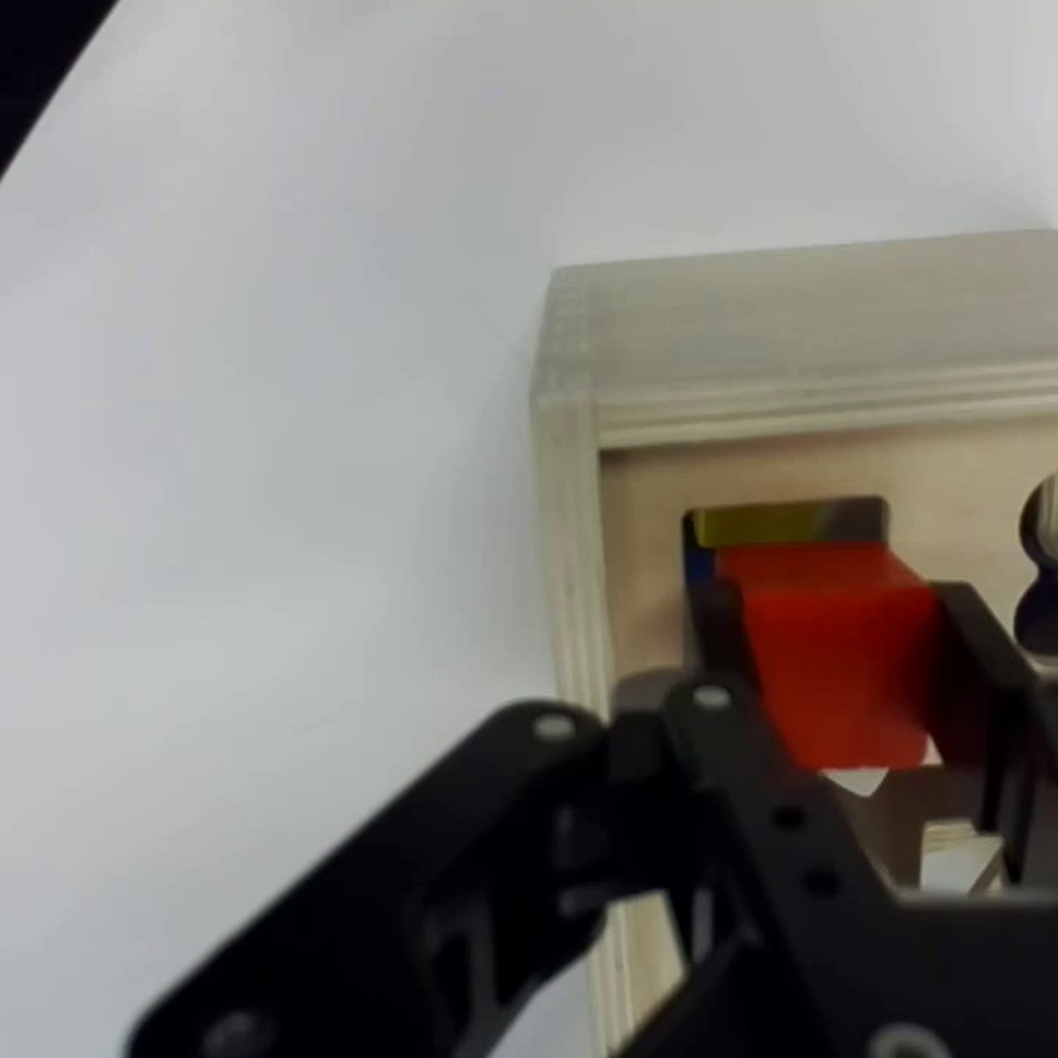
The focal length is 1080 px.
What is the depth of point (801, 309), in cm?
21.5
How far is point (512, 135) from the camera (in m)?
0.279
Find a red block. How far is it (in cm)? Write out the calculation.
Pixel: (841, 612)
Edges: (827, 543), (831, 767)
Apparent size = sqrt((831 - 827)^2 + (767 - 543)^2) = 224 px
Actual size ≈ 3.6 cm
Distance from the camera = focal length * actual size / apparent size = 1080 * 3.6 / 224 = 17.4 cm
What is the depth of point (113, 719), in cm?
32.8
